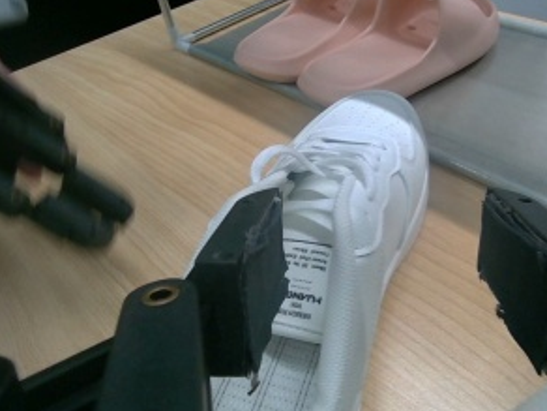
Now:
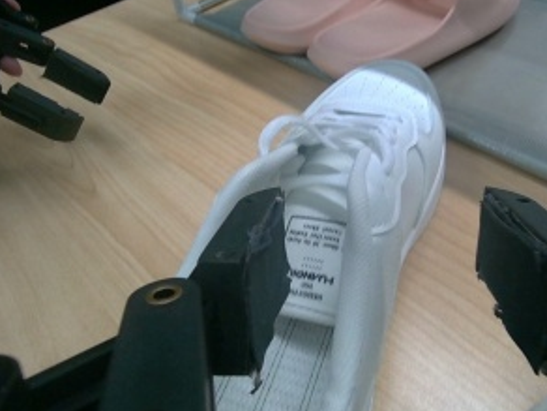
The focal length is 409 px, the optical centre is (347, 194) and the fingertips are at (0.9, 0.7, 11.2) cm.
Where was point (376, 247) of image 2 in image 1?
[360, 268]
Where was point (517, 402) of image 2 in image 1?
out of view
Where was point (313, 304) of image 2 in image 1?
[302, 323]
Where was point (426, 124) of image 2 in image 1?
[408, 151]
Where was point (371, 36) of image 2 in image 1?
[358, 66]
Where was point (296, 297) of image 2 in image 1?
[286, 316]
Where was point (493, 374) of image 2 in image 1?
[475, 389]
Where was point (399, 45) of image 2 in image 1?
[385, 75]
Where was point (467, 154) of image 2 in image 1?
[450, 178]
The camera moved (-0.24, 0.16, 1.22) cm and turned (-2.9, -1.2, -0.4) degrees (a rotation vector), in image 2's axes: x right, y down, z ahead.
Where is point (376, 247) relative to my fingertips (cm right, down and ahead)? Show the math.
Same point in image 1: (360, 268)
Lens distortion: small
Without the rotation = (360, 268) rotated by (2.9, 1.2, 0.4) degrees = (368, 247)
Shift in x = 368 - 376 = -8 px, too small to triangulate
Depth ≈ 15.6 cm
Right of the camera = (x - centre x) * depth / focal length = (376 - 347) * 15.6 / 409 = 1.1 cm
Down from the camera = (y - centre y) * depth / focal length = (247 - 194) * 15.6 / 409 = 2.0 cm
From the fingertips = (right, down, depth) - fingertips = (1.1, 2.0, 15.6) - (0.9, 0.7, 11.2) = (0.2, 1.3, 4.4) cm
Between the fingers? no
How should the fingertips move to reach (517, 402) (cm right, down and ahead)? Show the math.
Same point in image 1: out of view, so can't triangulate
Depth ≈ 18.6 cm
Right of the camera ≈ 7.8 cm
Down from the camera ≈ 9.6 cm
From the fingertips = (right, down, depth) - fingertips = (7.8, 9.6, 18.6) - (0.9, 0.7, 11.2) = (6.9, 8.9, 7.4) cm
Between the fingers? no
